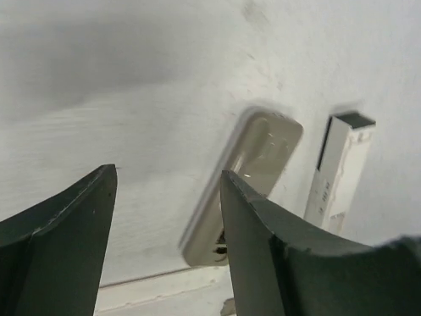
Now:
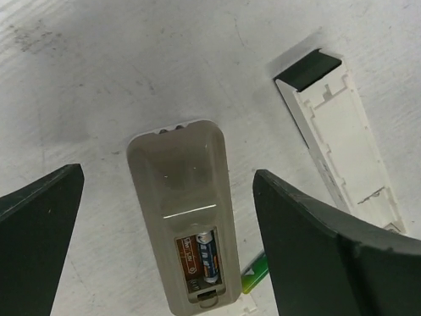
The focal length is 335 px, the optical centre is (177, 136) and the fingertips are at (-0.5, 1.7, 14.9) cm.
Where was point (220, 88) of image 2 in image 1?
[306, 104]
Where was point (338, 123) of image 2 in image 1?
[354, 159]
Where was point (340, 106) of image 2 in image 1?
[361, 150]
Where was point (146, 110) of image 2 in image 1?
[267, 96]
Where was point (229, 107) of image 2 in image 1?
[302, 119]
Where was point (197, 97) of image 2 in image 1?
[293, 103]
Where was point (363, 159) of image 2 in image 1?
[349, 189]
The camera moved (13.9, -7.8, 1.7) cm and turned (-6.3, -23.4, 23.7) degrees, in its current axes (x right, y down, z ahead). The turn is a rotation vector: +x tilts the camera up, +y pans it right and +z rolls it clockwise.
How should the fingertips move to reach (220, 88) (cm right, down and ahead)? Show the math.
Match in image 1: (306, 104)
Lens distortion: small
Corrected for the turn = (306, 104) rotated by (6.3, 23.4, -23.7) degrees = (464, -48)
Disparity in x = 464 - 220 = 244 px
Pixels from centre = 464 - 177 = 287 px
Depth = (focal length * move right - pixels from centre * move ahead) / disparity = (335 * 13.9 - 287 * 1.7) / 244 = (4656.5 - 487.9) / 244 = 4168.6 / 244 = 17.1 cm
Right of the camera = (x - centre x) * depth / focal length = (220 - 177) * 17.1 / 335 = 2.2 cm
Down from the camera = (y - centre y) * depth / focal length = (88 - 136) * 17.1 / 335 = -2.5 cm
From the fingertips = (right, down, depth) - fingertips = (2.2, -2.5, 17.1) - (-0.5, 1.7, 14.9) = (2.7, -4.2, 2.2) cm
Between the fingers? no
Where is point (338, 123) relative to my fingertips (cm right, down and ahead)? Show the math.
Match in image 1: (354, 159)
Lens distortion: small
Corrected for the turn = (354, 159) rotated by (6.3, 23.4, -23.7) degrees = (576, -16)
Disparity in x = 576 - 338 = 238 px
Pixels from centre = 576 - 177 = 399 px
Depth = (focal length * move right - pixels from centre * move ahead) / disparity = (335 * 13.9 - 399 * 1.7) / 238 = (4656.5 - 678.3) / 238 = 3978.2 / 238 = 16.7 cm
Right of the camera = (x - centre x) * depth / focal length = (338 - 177) * 16.7 / 335 = 8.0 cm
Down from the camera = (y - centre y) * depth / focal length = (123 - 136) * 16.7 / 335 = -0.6 cm
From the fingertips = (right, down, depth) - fingertips = (8.0, -0.6, 16.7) - (-0.5, 1.7, 14.9) = (8.5, -2.3, 1.8) cm
Between the fingers? no
